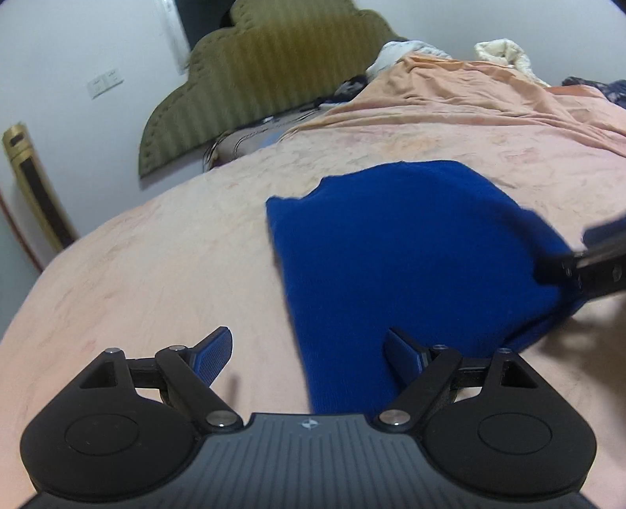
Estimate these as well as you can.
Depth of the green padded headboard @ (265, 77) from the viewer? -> Approximately 51.2 in.
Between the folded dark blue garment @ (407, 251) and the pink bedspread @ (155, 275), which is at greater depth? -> Probably the pink bedspread.
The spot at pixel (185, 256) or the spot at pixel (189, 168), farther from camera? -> Looks like the spot at pixel (189, 168).
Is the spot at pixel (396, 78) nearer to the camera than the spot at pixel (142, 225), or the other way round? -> The spot at pixel (142, 225) is closest.
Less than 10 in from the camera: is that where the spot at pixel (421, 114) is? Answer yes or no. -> no
